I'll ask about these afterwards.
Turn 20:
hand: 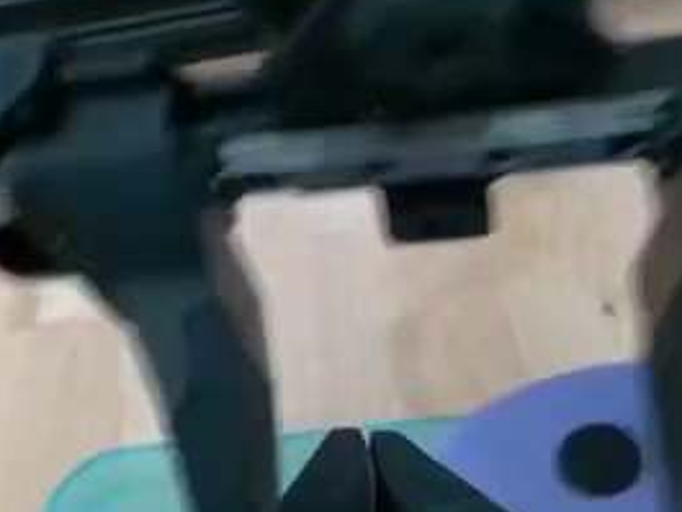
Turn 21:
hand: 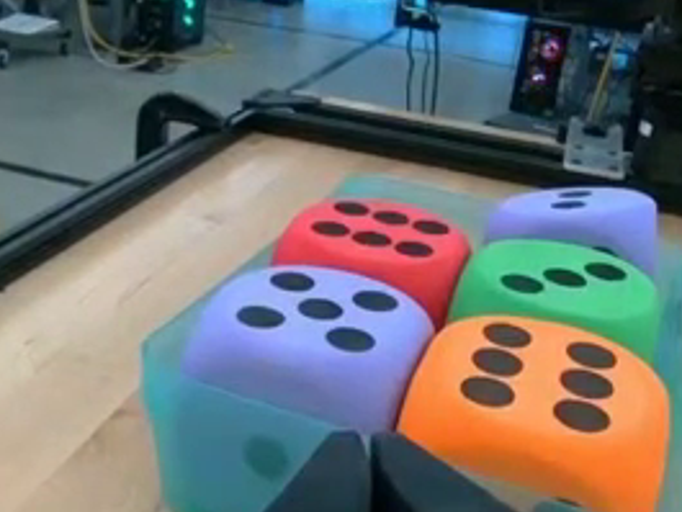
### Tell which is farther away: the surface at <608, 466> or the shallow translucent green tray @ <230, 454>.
the shallow translucent green tray @ <230, 454>

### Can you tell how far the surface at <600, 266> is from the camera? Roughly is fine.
36 cm

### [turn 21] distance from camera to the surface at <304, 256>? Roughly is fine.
36 cm

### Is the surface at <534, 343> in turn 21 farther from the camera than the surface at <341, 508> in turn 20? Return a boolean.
true

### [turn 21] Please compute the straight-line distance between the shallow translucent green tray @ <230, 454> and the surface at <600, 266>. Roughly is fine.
18 cm

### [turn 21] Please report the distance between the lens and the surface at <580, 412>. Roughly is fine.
26 cm

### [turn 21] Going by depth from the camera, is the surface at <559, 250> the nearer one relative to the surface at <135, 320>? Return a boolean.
true

